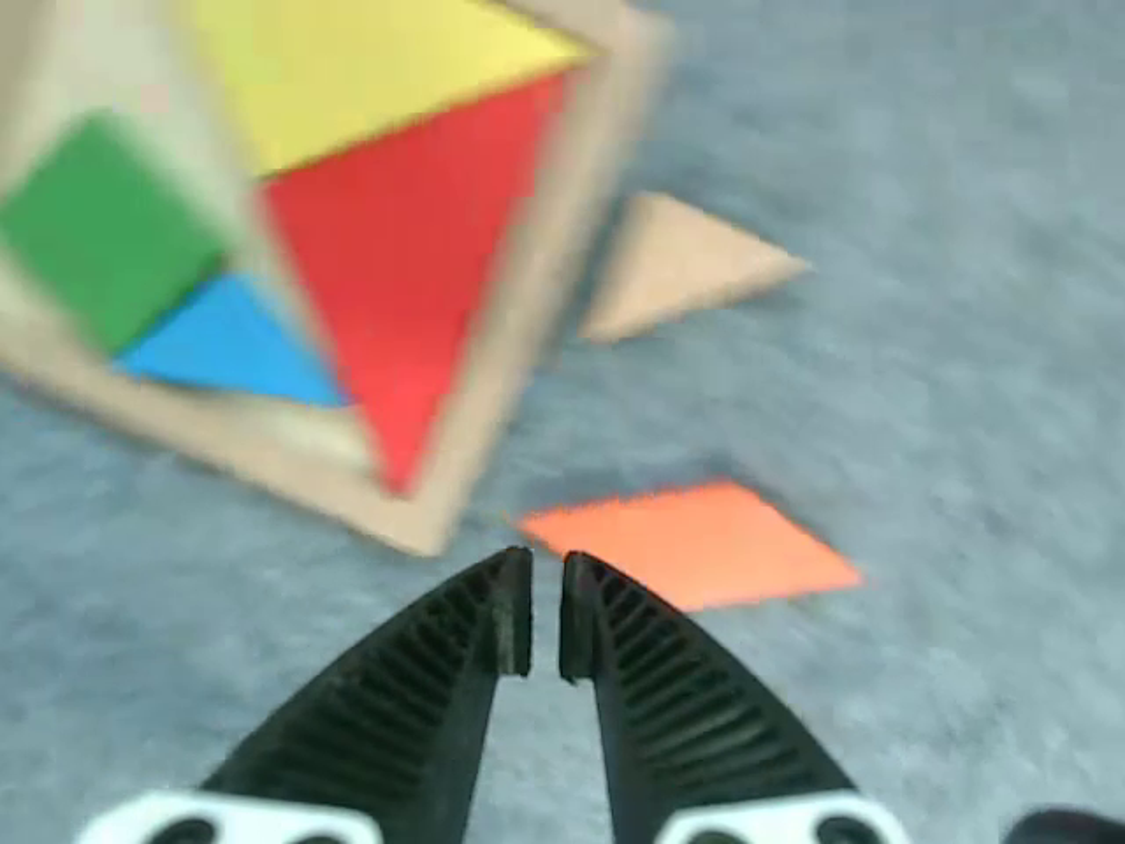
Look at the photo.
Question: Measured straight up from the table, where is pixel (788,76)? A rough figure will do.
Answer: about 0 inches

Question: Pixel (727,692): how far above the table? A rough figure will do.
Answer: about 3 inches

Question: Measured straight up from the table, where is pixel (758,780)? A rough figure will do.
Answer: about 4 inches

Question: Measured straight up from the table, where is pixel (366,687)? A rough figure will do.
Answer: about 3 inches

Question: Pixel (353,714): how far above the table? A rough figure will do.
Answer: about 4 inches

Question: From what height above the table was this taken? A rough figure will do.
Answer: about 7 inches

